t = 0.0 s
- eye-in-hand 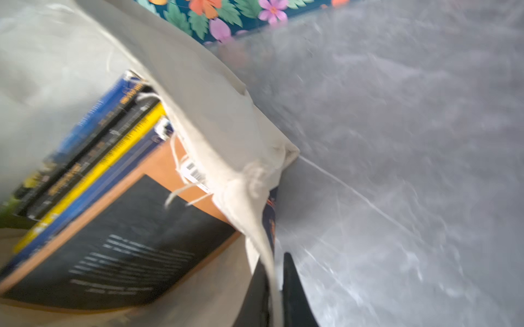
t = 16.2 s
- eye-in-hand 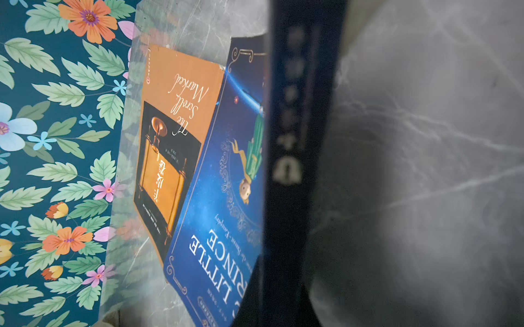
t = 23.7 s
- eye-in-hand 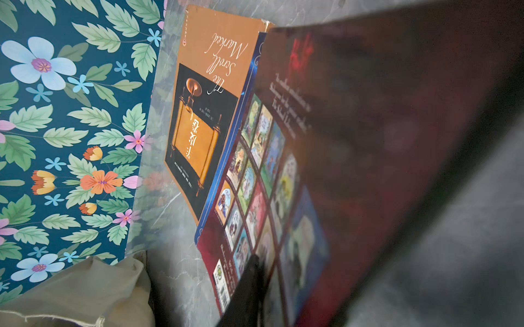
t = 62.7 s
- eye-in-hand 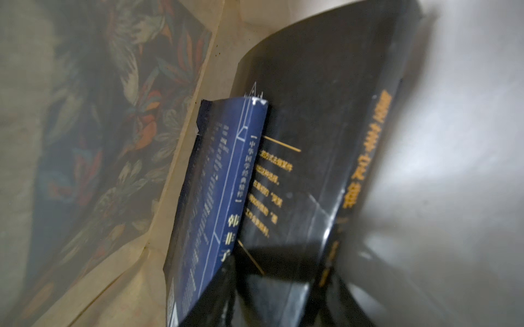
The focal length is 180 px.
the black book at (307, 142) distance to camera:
6.5 centimeters
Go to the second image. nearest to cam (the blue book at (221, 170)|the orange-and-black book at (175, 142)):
the blue book
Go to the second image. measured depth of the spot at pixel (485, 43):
6.4 centimeters
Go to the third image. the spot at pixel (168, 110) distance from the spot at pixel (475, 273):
41.9 centimeters
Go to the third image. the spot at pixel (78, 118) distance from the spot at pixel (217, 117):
43.5 centimeters
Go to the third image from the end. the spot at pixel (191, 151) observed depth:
16.7 centimeters
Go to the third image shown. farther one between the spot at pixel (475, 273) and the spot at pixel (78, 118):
the spot at pixel (78, 118)
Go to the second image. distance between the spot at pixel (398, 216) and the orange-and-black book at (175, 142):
19.5 centimeters
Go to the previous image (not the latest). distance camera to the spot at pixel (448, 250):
8.0 centimeters
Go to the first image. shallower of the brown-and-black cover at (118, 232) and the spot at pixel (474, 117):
the brown-and-black cover at (118, 232)
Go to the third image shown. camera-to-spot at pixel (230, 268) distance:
15.3 centimeters
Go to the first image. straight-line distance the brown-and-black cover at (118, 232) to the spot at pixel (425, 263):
30.1 centimeters
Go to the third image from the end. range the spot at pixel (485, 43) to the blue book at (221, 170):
14.2 centimeters
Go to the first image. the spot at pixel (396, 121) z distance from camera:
25.1 centimeters
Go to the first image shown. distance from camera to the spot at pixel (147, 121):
14.9 centimeters
